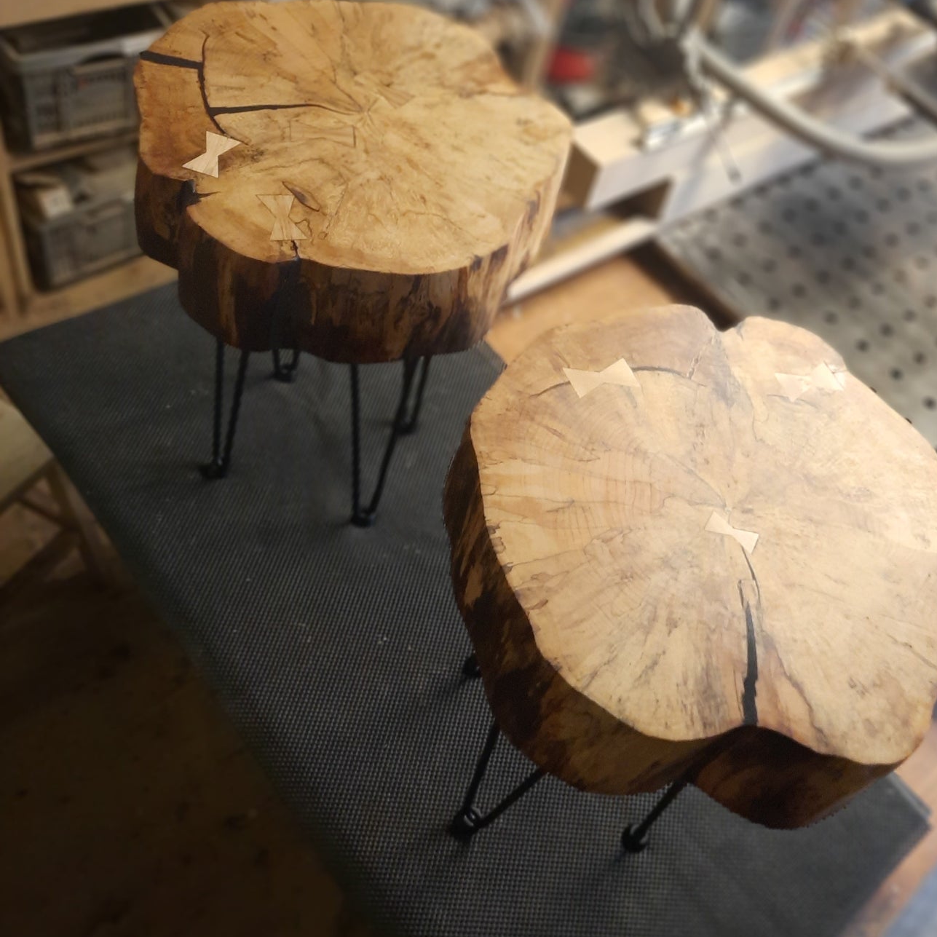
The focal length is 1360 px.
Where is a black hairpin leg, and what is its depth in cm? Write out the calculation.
Pixel: (393, 436)
Endpoints: (355, 526), (407, 357)
Size in pixels = √((407 - 355)² + (526 - 357)²) = 177 px
Real size ≈ 19.0 cm
Distance = focal length · real size / size in pixels = 1360 · 19.0 / 177 = 146.0 cm
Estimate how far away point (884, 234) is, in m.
2.037
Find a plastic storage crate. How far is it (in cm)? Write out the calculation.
Pixel: (78, 216)
Endpoints: (37, 286), (128, 145)
Size in pixels = √((128 - 37)² + (286 - 145)²) = 168 px
Real size ≈ 24.2 cm
Distance = focal length · real size / size in pixels = 1360 · 24.2 / 168 = 195.9 cm
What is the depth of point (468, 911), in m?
1.255
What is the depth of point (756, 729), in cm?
105.0
